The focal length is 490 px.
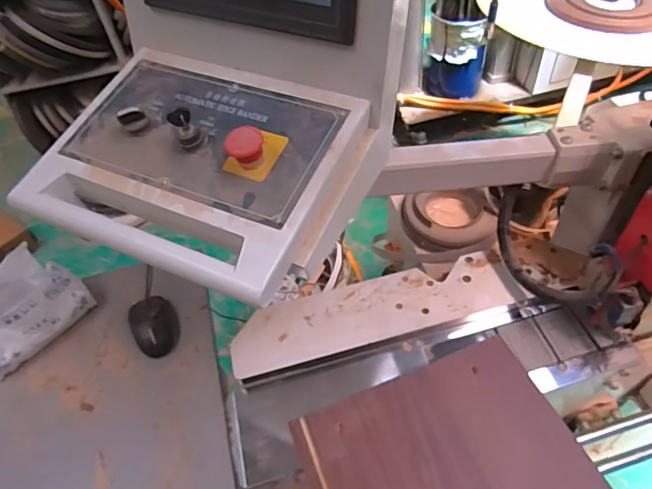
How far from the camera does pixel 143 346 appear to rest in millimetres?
730

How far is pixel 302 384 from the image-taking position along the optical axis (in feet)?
2.284

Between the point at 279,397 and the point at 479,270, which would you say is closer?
the point at 279,397

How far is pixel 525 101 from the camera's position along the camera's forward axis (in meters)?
2.310

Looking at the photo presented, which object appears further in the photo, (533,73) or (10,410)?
(533,73)

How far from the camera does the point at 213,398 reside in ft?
2.281

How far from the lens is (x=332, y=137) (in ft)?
1.639

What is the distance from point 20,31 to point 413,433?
206.8 cm

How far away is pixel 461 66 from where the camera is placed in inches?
85.85

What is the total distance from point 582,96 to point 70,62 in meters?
1.888

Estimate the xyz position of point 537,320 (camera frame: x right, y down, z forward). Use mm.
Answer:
(326, 117, 731)

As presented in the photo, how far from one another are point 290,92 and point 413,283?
1.193 feet

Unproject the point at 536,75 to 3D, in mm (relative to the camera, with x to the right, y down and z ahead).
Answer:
(984, -791, 2220)

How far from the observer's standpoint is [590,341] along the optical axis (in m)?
0.690

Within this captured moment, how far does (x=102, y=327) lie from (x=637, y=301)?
0.777 metres

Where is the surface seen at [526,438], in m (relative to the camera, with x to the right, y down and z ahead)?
(0.248, 0.239, 0.587)

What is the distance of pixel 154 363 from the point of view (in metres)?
0.742

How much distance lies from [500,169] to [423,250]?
521 mm

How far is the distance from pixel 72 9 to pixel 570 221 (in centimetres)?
194.1

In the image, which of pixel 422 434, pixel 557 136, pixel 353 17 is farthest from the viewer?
pixel 557 136

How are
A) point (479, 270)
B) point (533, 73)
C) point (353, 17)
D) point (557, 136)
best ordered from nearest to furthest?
point (353, 17)
point (557, 136)
point (479, 270)
point (533, 73)

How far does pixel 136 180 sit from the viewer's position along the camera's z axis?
51.5 centimetres
